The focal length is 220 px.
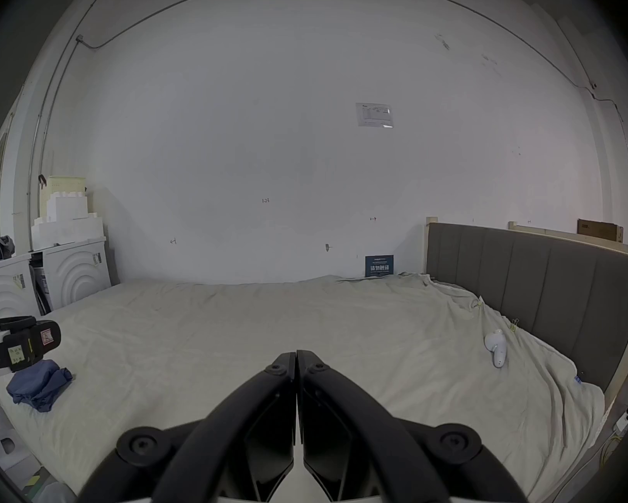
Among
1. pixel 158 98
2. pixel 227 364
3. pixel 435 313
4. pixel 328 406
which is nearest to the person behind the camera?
pixel 328 406

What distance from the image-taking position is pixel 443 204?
3.981 feet

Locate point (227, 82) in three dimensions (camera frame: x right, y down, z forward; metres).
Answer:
(-0.530, -1.081, 1.060)

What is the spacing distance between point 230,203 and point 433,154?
1.268m

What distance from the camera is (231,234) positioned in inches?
47.89

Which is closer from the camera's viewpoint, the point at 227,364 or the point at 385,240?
the point at 227,364

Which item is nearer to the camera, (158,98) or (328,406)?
(328,406)

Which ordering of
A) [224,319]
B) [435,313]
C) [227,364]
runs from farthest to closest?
[224,319]
[435,313]
[227,364]

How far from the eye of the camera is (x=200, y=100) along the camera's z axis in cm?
107.4

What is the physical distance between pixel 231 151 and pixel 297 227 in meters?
0.603

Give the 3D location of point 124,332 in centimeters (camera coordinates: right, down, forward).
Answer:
(-65.4, 27.8, 53.8)

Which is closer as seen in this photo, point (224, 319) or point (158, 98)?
point (224, 319)

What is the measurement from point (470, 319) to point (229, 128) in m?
1.489

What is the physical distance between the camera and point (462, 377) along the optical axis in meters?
0.364

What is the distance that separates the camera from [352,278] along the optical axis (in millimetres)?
1264

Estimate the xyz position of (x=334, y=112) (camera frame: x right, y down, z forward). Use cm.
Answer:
(12.8, -80.7, 111.9)

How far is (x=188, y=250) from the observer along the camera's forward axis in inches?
48.23

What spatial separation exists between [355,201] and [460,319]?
0.826 metres

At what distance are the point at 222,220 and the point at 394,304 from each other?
3.332 ft

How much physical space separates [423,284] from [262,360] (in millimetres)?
781

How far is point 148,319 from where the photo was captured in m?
0.661

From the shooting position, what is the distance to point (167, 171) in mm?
1146

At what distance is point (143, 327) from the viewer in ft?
1.946
